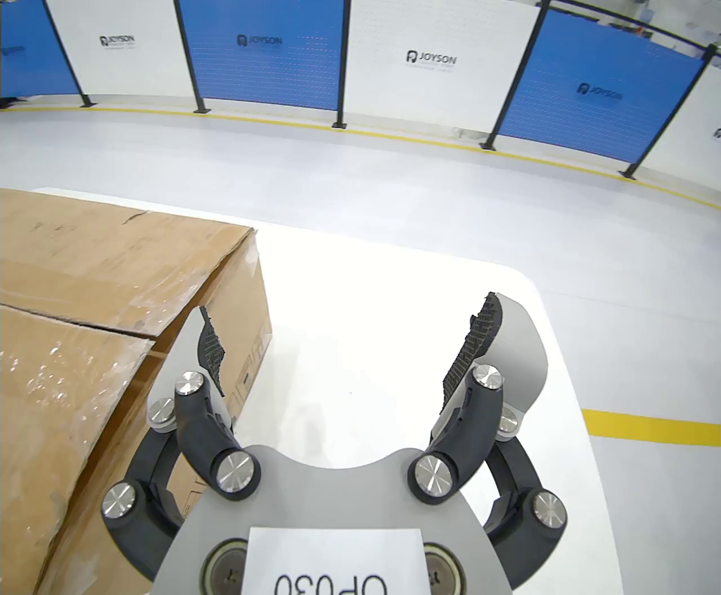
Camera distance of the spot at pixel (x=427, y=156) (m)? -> 2.25 m
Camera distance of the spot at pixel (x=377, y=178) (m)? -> 1.93 m
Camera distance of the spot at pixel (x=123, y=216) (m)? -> 0.23 m
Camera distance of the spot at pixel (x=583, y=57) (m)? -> 1.85 m
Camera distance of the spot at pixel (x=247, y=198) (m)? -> 1.66 m
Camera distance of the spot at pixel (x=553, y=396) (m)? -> 0.31 m
